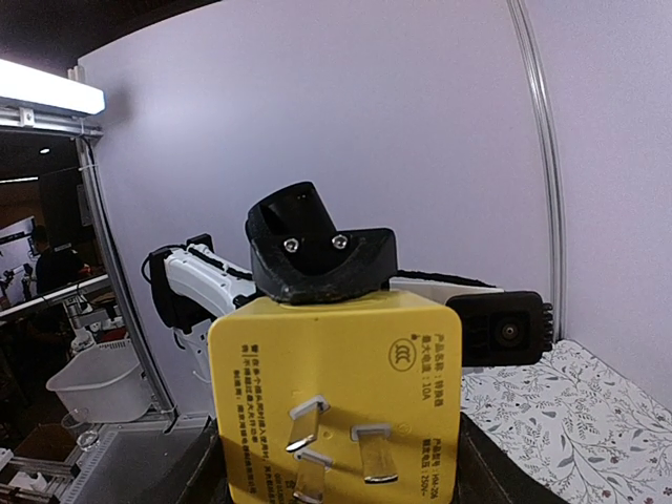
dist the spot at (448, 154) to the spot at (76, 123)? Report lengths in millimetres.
780 mm

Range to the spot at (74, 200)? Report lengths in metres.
0.751 m

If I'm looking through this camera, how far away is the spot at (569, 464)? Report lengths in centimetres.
43.2 cm

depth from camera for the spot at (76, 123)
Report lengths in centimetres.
55.8 cm

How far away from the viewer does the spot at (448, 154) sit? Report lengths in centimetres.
71.5 cm

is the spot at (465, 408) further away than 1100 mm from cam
No

